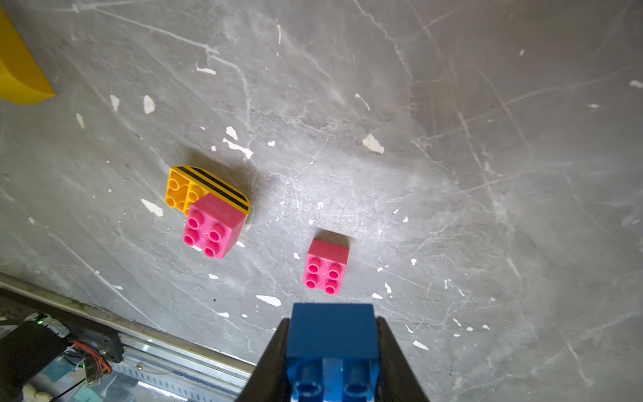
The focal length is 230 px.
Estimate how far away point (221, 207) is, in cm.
16.6
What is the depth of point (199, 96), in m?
0.161
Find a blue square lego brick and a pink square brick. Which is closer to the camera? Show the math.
Blue square lego brick: at (333, 330), depth ≈ 8.0 cm
Pink square brick: at (327, 258), depth ≈ 17.8 cm
Depths: 8.0 < 17.8
Closer to the camera: blue square lego brick
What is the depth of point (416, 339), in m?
0.221
